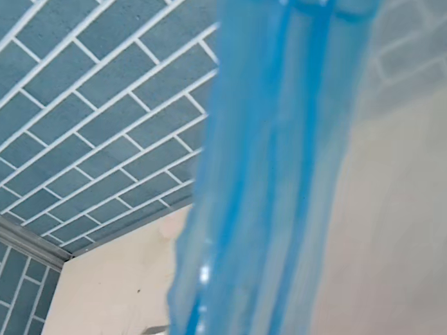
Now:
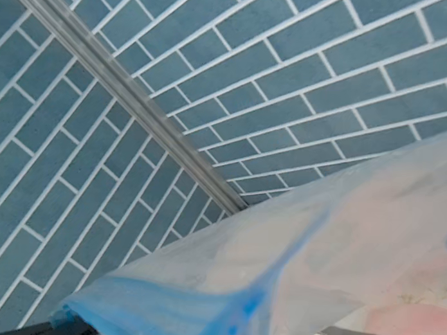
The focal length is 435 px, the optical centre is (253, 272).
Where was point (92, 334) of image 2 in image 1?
moved
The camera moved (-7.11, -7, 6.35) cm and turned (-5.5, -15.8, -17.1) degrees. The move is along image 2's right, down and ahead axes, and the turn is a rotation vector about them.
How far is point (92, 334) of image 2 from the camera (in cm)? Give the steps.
In image 1: it moved, so can't triangulate
Estimated depth ≈ 21.7 cm
